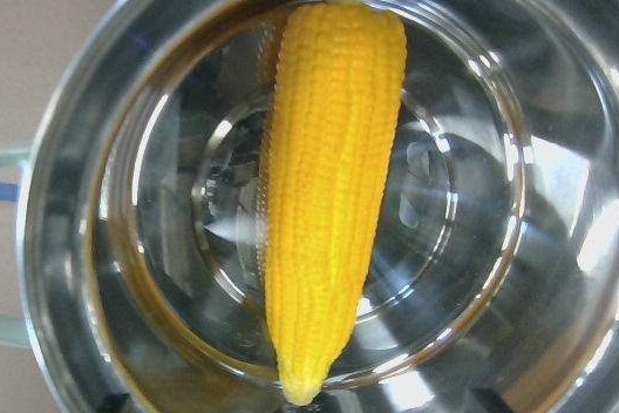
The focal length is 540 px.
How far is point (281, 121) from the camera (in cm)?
22.1
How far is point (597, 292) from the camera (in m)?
0.222
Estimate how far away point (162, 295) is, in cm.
25.0
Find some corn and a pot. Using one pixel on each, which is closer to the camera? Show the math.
Corn: pixel (340, 62), depth ≈ 20.2 cm
Pot: pixel (491, 291), depth ≈ 26.3 cm
Compare the depths: 20.2 < 26.3
Answer: corn
